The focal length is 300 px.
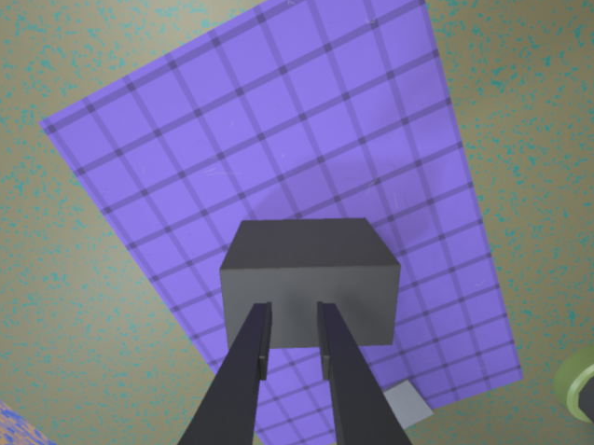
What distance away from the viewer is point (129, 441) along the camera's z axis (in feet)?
1.105

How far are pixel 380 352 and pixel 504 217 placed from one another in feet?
0.552

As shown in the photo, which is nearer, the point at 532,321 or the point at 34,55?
the point at 34,55

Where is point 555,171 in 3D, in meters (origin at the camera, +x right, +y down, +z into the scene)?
(0.210, -0.042, 0.248)

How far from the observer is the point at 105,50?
0.696 feet

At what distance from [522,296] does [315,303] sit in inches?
8.98

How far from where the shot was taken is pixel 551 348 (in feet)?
1.012

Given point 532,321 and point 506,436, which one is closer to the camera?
point 532,321

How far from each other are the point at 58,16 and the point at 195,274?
0.685ft

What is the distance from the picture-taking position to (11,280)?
0.268 metres

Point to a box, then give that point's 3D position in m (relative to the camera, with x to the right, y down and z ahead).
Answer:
(309, 276), at (0.007, 0.031, 0.175)

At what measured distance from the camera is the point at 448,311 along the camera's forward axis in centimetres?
29.0

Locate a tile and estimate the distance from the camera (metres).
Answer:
(407, 403), 0.323 metres

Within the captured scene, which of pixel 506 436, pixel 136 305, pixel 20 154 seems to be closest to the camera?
pixel 20 154

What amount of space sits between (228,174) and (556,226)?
0.926 ft

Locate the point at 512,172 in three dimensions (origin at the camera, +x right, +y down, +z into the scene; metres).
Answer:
(0.175, -0.041, 0.248)

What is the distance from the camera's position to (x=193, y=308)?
282mm

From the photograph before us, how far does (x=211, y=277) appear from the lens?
27.2 cm

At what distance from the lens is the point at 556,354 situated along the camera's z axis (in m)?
0.311
